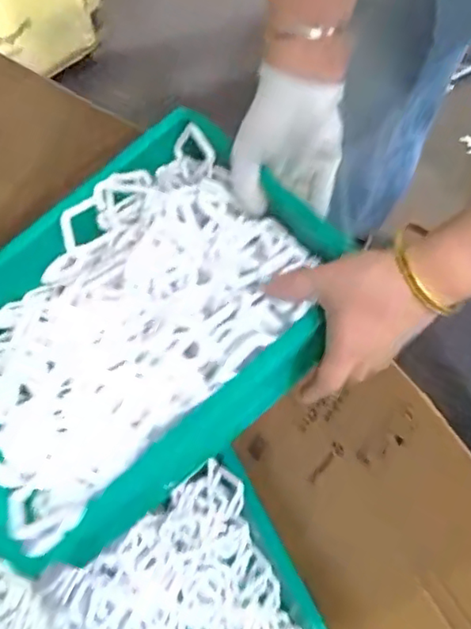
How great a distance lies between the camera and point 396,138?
660mm

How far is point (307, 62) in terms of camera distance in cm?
44.7

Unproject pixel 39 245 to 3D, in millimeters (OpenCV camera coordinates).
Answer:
(-186, -65, 557)

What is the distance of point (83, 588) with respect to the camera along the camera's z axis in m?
0.661

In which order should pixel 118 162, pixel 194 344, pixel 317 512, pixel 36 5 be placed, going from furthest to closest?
pixel 36 5, pixel 317 512, pixel 118 162, pixel 194 344

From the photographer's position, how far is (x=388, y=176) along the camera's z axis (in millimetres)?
683

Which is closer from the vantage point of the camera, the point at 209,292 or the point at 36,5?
the point at 209,292

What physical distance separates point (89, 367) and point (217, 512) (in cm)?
30.7

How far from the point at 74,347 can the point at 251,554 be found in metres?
0.357

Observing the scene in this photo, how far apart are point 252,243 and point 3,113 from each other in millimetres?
294

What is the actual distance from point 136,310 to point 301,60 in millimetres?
240

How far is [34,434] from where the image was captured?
0.500 meters

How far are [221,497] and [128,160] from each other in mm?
413

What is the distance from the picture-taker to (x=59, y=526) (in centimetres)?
41.6

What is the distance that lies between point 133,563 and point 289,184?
45.2 cm

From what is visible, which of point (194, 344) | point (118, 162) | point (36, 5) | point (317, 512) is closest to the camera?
point (194, 344)

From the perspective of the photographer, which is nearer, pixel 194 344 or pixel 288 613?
pixel 194 344

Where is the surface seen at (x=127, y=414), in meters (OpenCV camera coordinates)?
(-0.086, 0.079, 0.475)

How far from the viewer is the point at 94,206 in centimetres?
54.5

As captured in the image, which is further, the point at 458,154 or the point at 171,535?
the point at 458,154

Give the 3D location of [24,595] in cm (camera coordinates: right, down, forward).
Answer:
(-23.0, 30.4, 65.3)

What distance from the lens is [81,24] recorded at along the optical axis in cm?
135.3

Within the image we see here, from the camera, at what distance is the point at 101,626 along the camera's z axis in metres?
0.645
